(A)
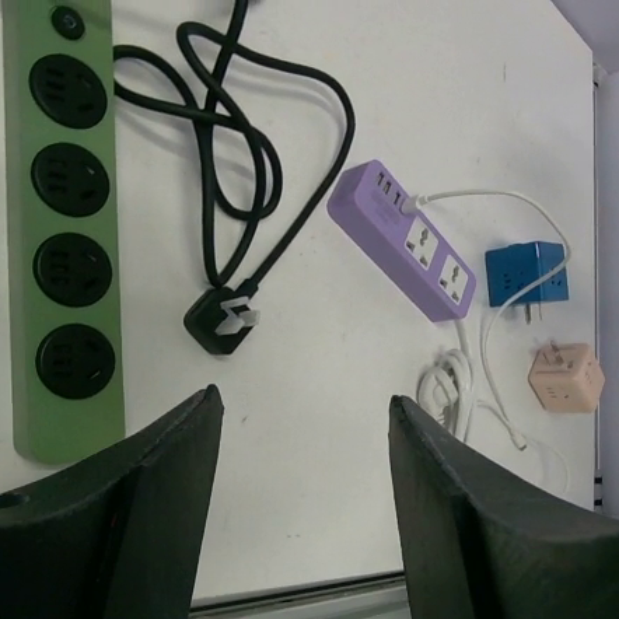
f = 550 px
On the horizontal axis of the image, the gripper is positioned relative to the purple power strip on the left.
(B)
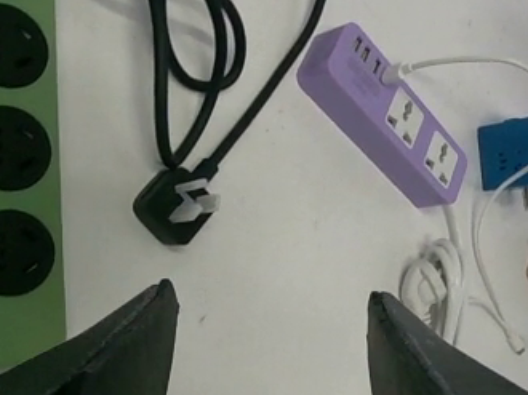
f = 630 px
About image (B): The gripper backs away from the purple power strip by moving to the left.
